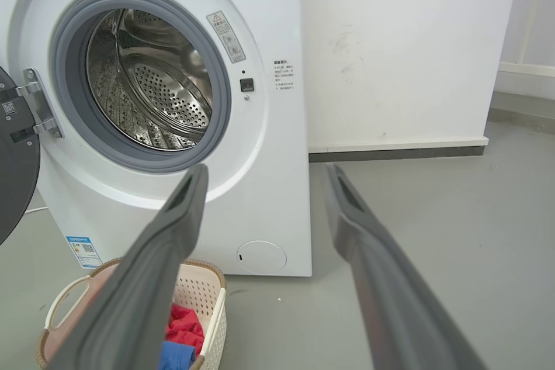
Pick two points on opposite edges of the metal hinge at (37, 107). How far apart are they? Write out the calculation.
True span ≈ 11.7 cm
Endpoints: (23, 73), (48, 132)
Apparent span = √((48 - 23)² + (132 - 73)²) = 64 px
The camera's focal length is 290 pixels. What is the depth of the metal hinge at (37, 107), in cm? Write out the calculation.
Distance = focal length · true span / apparent span = 290 · 11.7 / 64 = 53.0 cm
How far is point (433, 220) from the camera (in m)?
0.828
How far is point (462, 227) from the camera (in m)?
0.790
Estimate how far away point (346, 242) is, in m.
0.088
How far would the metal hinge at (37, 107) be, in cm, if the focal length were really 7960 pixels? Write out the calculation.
Distance = focal length · true span / apparent span = 7960 · 11.7 / 64 = 1455.2 cm
